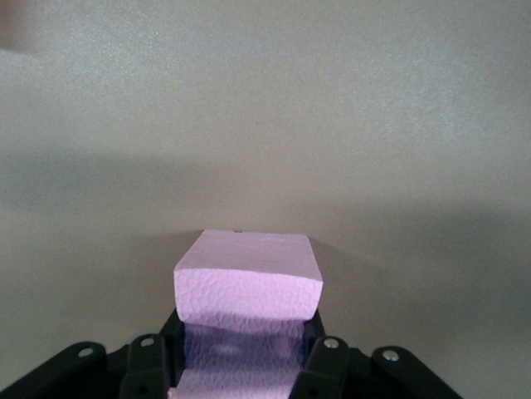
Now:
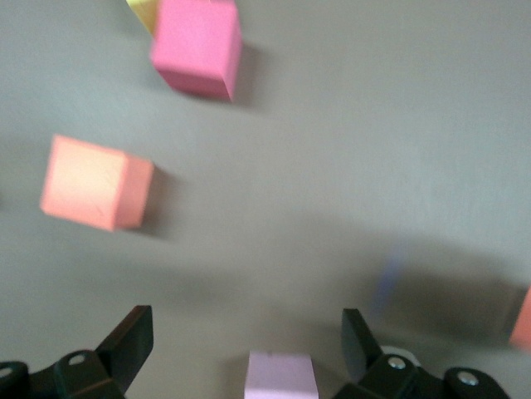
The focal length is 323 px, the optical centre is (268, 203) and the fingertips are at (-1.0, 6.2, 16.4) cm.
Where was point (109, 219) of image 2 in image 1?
out of view
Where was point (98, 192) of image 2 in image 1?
out of view
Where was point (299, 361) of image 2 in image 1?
[288, 240]
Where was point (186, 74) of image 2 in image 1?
out of view
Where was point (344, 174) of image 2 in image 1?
out of view
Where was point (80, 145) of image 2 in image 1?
out of view
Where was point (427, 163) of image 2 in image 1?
out of view
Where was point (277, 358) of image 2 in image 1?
[251, 236]
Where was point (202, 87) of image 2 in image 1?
out of view
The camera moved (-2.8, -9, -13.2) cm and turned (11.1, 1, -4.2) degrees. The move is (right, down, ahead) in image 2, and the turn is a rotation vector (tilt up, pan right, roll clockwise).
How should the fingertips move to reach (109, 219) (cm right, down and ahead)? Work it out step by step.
Same point in image 1: out of view, so can't triangulate
Depth by eye ≈ 25.4 cm
Right of the camera = (x - centre x) × depth / focal length = (109 - 268) × 25.4 / 323 = -12.5 cm
Down from the camera = (y - centre y) × depth / focal length = (219 - 203) × 25.4 / 323 = 1.3 cm
From the fingertips = (right, down, depth) - fingertips = (-12.5, 1.3, 25.4) - (-1.0, 6.2, 16.4) = (-11.5, -4.9, 9.0) cm
Between the fingers? no
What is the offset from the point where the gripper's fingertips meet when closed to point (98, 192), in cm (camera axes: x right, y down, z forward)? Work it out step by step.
Same point in image 1: out of view, so can't triangulate
Depth by eye ≈ 25.4 cm
Right of the camera = (x - centre x) × depth / focal length = (98 - 268) × 25.4 / 323 = -13.4 cm
Down from the camera = (y - centre y) × depth / focal length = (192 - 203) × 25.4 / 323 = -0.9 cm
From the fingertips = (right, down, depth) - fingertips = (-13.4, -0.9, 25.4) - (-1.0, 6.2, 16.4) = (-12.4, -7.1, 9.0) cm
Between the fingers? no
